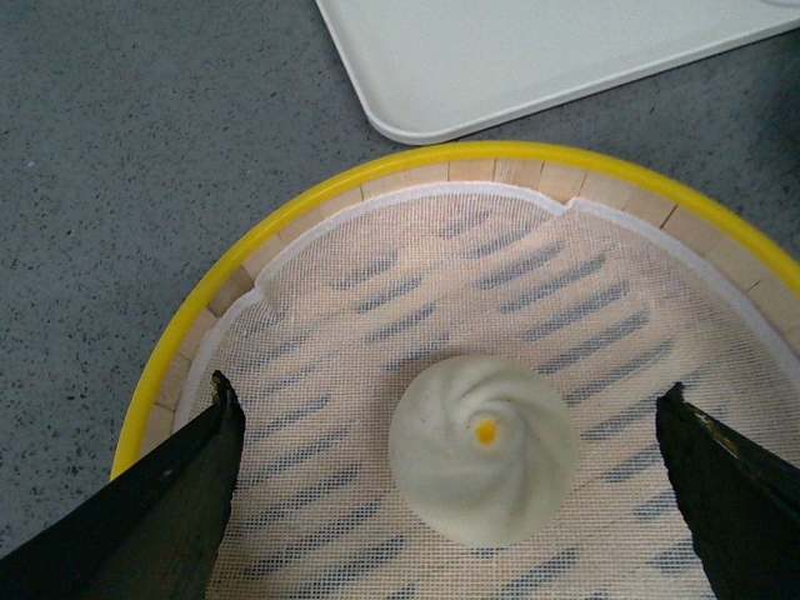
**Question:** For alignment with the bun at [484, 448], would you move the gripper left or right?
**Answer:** Right.

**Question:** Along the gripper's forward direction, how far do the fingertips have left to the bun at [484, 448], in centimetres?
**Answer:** Approx. 2.1 cm.

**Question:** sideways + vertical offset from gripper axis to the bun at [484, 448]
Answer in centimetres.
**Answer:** 1.4 cm to the right, 3.2 cm down.

